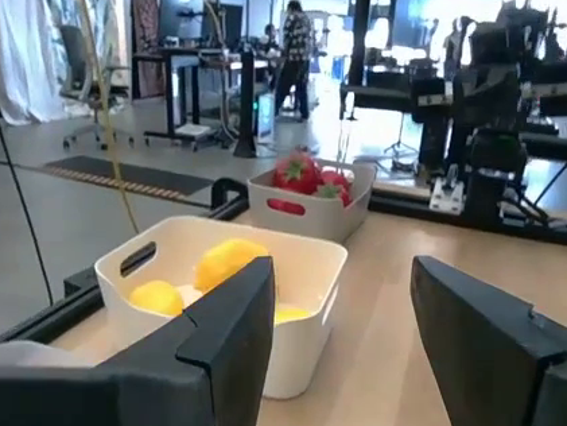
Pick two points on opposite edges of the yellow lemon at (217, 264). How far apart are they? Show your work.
Actual span ≈ 6.0 cm
Opposite edges: (196, 278), (254, 242)
Apparent span = √((254 − 196)² + (278 − 242)²) = 68 px
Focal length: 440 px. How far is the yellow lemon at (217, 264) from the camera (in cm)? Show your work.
Depth = focal length × actual span ÷ apparent span = 440 × 6.0 ÷ 68 = 38.8 cm
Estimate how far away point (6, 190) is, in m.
3.052
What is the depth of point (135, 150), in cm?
416.5
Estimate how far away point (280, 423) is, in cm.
31.9
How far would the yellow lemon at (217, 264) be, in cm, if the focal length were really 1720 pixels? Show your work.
Depth = focal length × actual span ÷ apparent span = 1720 × 6.0 ÷ 68 = 151.8 cm
